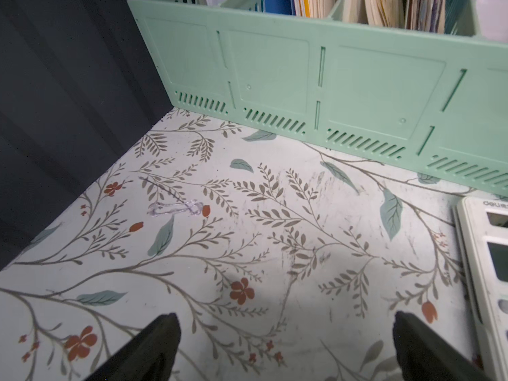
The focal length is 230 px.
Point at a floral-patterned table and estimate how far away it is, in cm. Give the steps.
Position in the image: (274, 222)
Endpoints: (21, 253), (458, 254)
Size in pixels = √((458 − 21)² + (254 − 253)²) = 437 px
Actual size ≈ 29.4 cm
Depth = focal length × actual size / size in pixels = 230 × 29.4 / 437 = 15.5 cm
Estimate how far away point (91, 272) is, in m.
0.148
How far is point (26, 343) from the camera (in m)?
0.126
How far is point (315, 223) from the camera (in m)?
0.161
